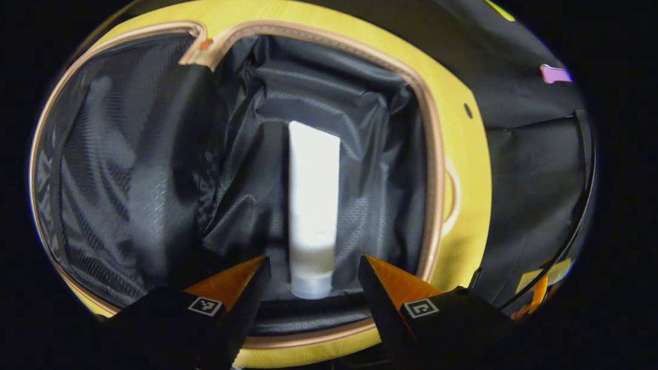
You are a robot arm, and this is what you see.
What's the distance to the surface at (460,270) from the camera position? 368 millimetres from the camera.
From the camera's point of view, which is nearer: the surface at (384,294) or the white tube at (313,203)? The surface at (384,294), by the look of it.
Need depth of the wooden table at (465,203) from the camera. The depth is 342 millimetres.
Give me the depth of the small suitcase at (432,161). The depth is 163 millimetres.
